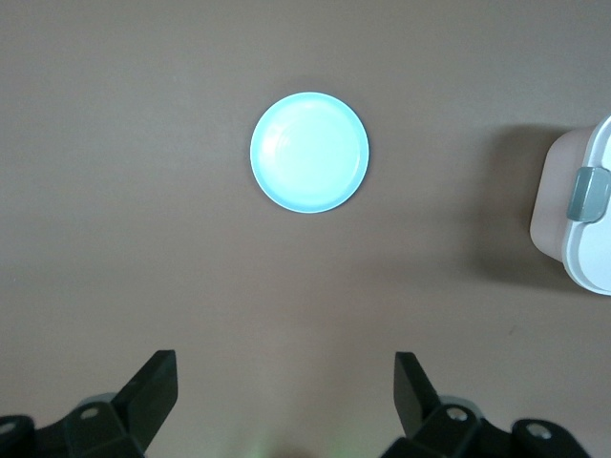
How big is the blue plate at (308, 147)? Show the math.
Actual span ~ 18.5 cm
Edges: (309, 93), (309, 213)
Span in pixels = 213 - 93 = 120 px
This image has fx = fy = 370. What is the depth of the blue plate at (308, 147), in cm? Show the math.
Depth = focal length * actual span / span in pixels = 370 * 18.5 / 120 = 57.0 cm
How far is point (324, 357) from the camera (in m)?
0.656
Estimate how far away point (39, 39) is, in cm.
58.4
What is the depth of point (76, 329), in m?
0.670
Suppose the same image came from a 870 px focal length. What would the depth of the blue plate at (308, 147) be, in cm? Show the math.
Depth = focal length * actual span / span in pixels = 870 * 18.5 / 120 = 134.1 cm
